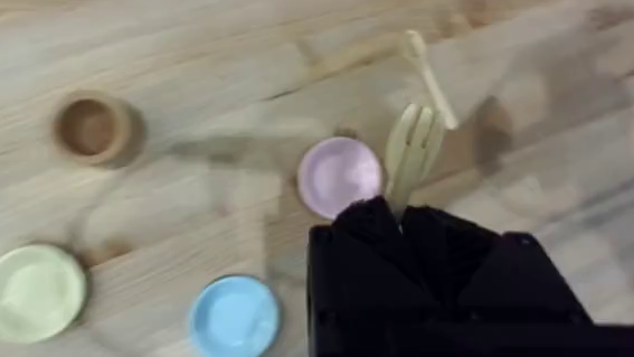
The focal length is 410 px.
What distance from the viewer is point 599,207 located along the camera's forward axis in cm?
46.0

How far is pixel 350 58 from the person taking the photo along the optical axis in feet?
1.34

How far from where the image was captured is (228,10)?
0.39 meters

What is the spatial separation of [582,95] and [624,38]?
88mm

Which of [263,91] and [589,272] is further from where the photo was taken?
[589,272]

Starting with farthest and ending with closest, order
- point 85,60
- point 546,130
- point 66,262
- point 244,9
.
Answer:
1. point 546,130
2. point 244,9
3. point 85,60
4. point 66,262

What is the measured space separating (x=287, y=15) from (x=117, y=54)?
0.16m

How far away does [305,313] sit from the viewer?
0.39 metres

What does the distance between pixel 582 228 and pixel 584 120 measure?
119 mm

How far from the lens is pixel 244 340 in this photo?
36.9 centimetres

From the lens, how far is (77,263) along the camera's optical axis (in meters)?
0.34

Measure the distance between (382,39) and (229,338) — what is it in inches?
12.81

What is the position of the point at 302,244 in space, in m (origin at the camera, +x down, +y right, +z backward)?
(0.063, -0.014, -0.390)

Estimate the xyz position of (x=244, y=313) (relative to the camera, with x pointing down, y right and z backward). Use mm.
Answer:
(125, -67, -371)

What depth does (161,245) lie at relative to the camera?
1.194 ft

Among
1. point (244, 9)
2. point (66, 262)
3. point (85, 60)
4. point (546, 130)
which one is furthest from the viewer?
point (546, 130)

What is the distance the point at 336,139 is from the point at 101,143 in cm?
21.0

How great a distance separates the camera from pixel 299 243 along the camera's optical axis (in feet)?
1.28

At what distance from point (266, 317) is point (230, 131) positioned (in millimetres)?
176

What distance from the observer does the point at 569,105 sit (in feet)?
1.50

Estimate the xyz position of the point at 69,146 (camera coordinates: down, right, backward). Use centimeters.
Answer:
(-2.5, -19.2, -31.0)

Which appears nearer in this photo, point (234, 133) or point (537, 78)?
point (234, 133)

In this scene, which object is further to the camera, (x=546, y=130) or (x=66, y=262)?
(x=546, y=130)
